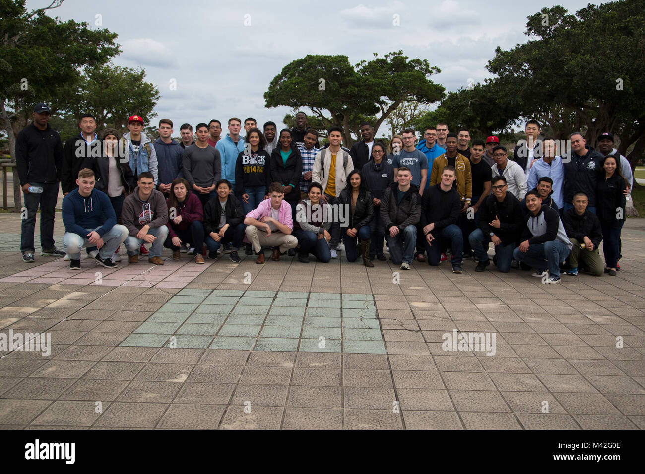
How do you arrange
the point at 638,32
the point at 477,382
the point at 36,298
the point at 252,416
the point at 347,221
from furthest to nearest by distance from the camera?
the point at 638,32 → the point at 347,221 → the point at 36,298 → the point at 477,382 → the point at 252,416

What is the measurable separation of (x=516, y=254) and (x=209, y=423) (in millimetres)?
5889

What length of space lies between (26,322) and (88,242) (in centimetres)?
240

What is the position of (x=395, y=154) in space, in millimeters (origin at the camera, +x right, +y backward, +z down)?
(1285, -8578, -1451)

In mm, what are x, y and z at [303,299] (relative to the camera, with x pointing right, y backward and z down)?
(-216, -5684, 725)

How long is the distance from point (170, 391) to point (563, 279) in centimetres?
593

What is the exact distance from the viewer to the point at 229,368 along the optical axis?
3676mm

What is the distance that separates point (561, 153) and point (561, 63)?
1397 centimetres

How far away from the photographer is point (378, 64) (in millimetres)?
38875

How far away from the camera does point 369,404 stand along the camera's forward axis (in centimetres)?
316

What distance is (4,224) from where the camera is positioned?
35.4 feet

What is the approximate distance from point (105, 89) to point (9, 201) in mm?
25762

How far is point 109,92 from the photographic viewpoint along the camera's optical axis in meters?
37.8

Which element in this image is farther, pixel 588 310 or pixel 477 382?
pixel 588 310

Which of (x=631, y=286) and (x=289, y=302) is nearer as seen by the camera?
(x=289, y=302)

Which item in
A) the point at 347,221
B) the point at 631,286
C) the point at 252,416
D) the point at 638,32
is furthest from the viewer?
the point at 638,32

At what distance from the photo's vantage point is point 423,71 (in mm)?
39312

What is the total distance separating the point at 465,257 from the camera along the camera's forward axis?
8.66 metres

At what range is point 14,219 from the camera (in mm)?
11742

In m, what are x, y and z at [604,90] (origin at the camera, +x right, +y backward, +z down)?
(10.70, -18.53, -5.54)

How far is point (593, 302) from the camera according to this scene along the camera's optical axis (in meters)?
5.88

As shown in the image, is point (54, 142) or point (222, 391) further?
point (54, 142)

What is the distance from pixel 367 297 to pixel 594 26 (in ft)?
64.5
